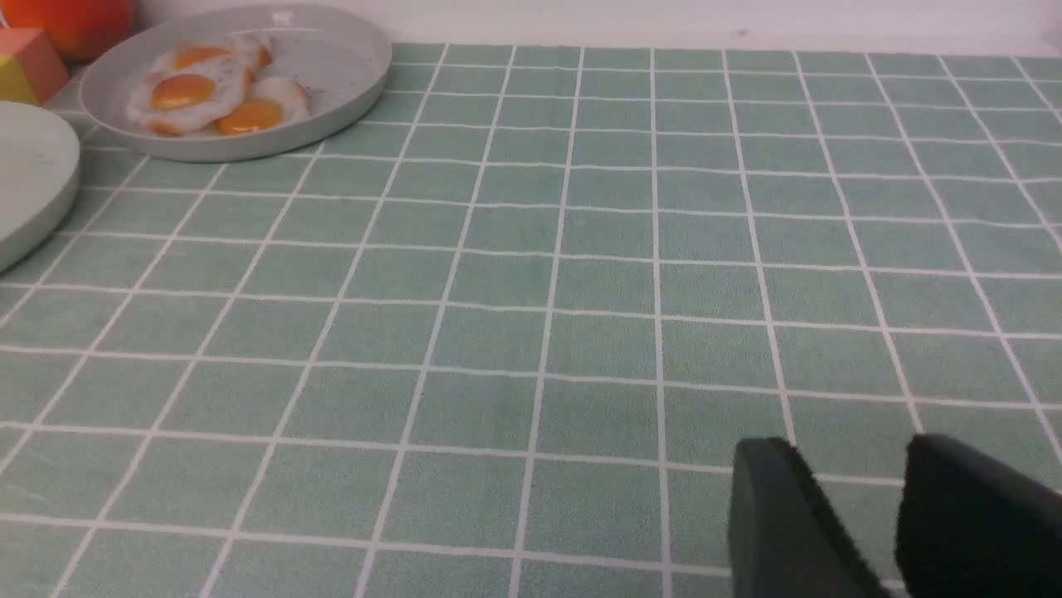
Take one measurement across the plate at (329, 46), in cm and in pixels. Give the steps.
Physical span ≈ 18.5 cm
Opposite edges: (85, 109), (391, 58)
Span in pixels = sqrt((391 - 85)^2 + (109 - 58)^2) = 310 px
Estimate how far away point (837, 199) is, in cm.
39.2
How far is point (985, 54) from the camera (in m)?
0.51
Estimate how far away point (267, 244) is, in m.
0.37
